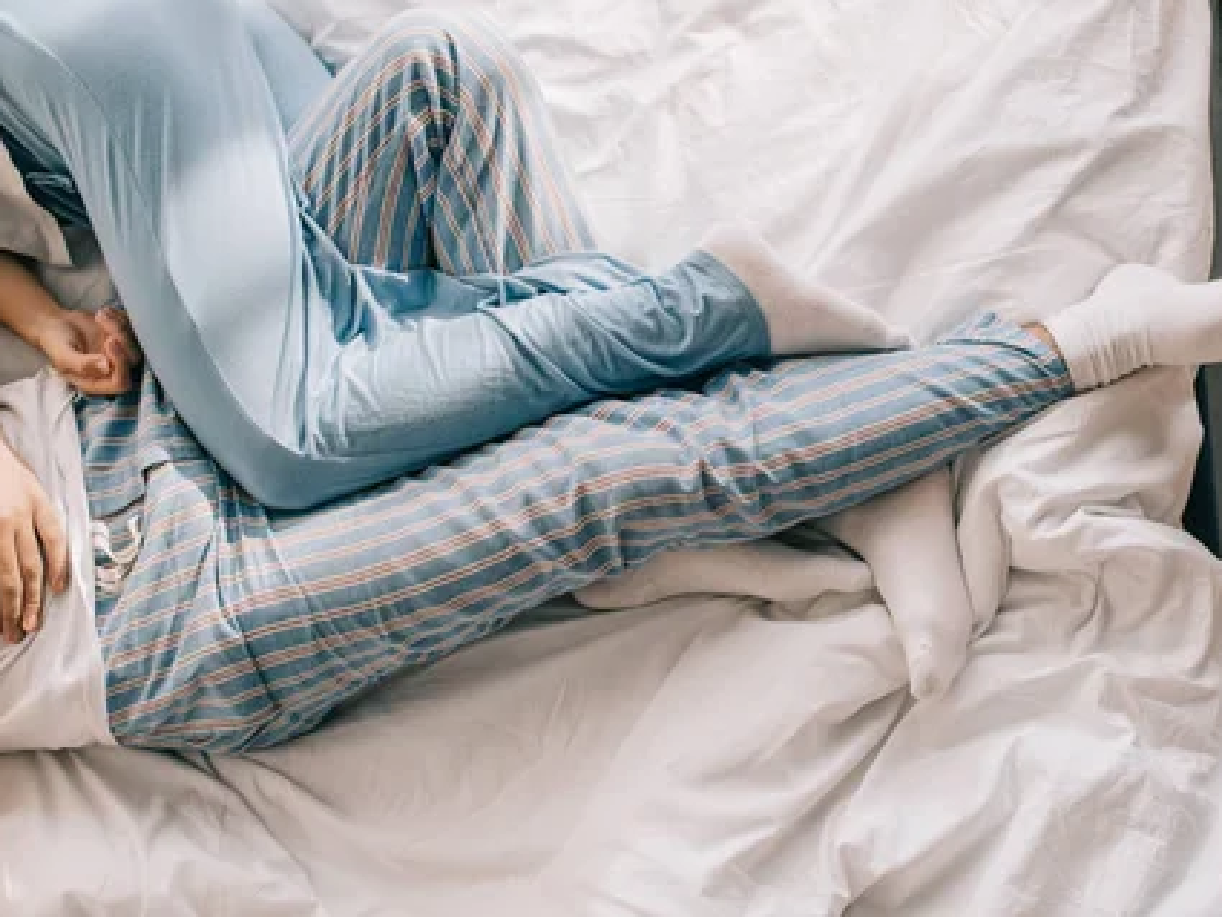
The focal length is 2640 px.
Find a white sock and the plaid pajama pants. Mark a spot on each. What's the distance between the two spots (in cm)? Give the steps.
White sock: at (1203, 323), depth ≈ 258.7 cm
Plaid pajama pants: at (493, 510), depth ≈ 252.0 cm
Offset in the image plane ≈ 71.5 cm
Depth offset = 258.7 − 252.0 = 6.7 cm
Total distance = √(offset in the image plane² + depth offset²) = √(71.5² + 6.7²) = 71.8 cm
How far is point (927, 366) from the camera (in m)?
2.550
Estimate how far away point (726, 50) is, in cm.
284.0
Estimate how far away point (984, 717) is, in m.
2.530
